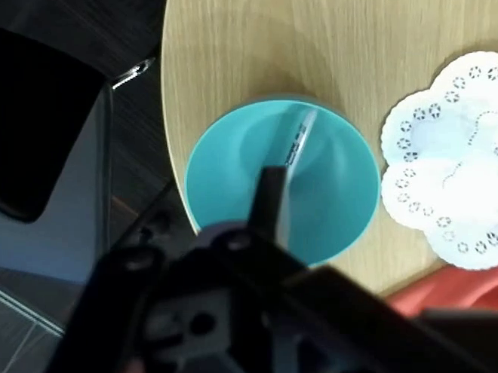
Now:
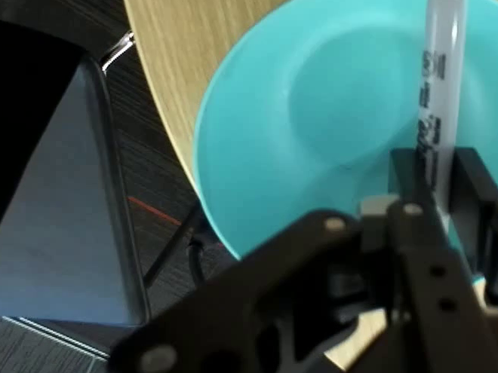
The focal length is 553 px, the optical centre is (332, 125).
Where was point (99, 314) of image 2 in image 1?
[71, 268]
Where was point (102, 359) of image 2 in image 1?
[42, 322]
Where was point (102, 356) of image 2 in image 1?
[41, 318]
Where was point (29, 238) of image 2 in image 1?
hidden
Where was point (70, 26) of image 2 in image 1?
[72, 34]
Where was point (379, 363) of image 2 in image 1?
on the gripper
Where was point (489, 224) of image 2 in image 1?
on the gripper
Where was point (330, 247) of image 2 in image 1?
on the gripper
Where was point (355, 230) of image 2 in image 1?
on the gripper
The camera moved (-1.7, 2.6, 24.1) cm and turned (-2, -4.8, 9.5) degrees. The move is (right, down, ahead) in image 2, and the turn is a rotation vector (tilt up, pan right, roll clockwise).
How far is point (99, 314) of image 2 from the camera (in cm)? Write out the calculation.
In image 1: (71, 268)
Lens distortion: small
With the camera's turn undone = (71, 268) rotated by (2, 4.8, -9.5) degrees = (152, 279)
Parallax in x = 152 - 99 = 53 px
Pixels from centre = 152 - 332 = -180 px
Depth = (focal length × move right - pixels from centre × move ahead) / parallax = (553 × (-1.7) - (-180) × 24.1) / 53 = (-940.1 - (-4338)) / 53 = 3397.9 / 53 = 64.1 cm
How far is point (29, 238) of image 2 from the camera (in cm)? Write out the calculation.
In image 1: hidden, so can't triangulate
Estimated depth ≈ 60.1 cm
